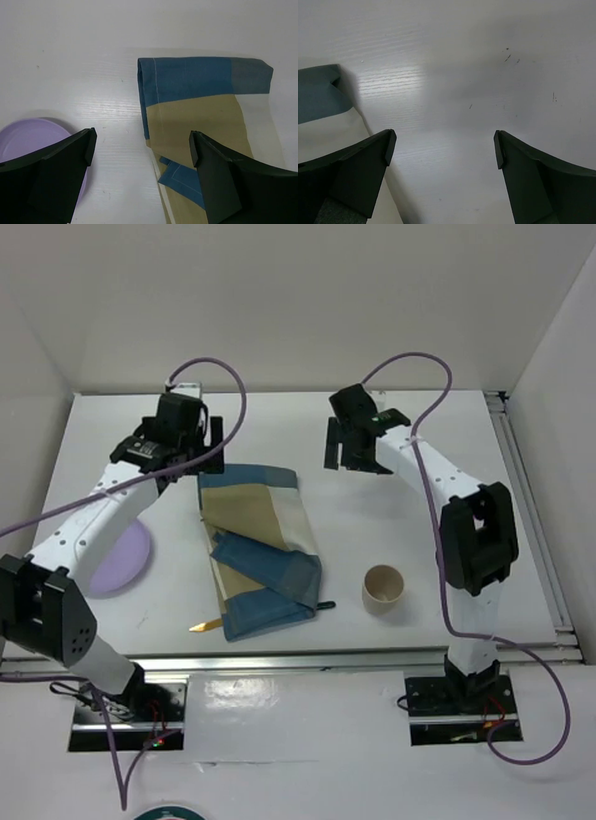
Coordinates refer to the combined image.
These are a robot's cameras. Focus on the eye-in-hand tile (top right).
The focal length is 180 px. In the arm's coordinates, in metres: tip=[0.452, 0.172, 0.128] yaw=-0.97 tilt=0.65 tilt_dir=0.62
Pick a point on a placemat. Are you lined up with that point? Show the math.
Placemat: pixel (316, 91)
Going straight down, the gripper lands at: (449, 107)
Gap right in the picture ≈ -0.155 m
Gap up in the picture ≈ 0.027 m
Picture right, in the arm's axes = (cos(yaw), sin(yaw)) = (cos(-0.97), sin(-0.97)) = (0.565, -0.825)
Picture up, in the arm's axes = (-sin(yaw), cos(yaw)) = (0.825, 0.565)
Move = gap right × picture right + gap up × picture up = -0.155 × (0.565, -0.825) + 0.027 × (0.825, 0.565) = (-0.065, 0.143) m
Goal = tip + move = (0.452, 0.172) + (-0.065, 0.143) = (0.387, 0.315) m
Length of the move = √((-0.065)² + 0.143²) = 0.157 m
Lined up (within 0.02 m)? 0.157 ≥ 0.02, so no
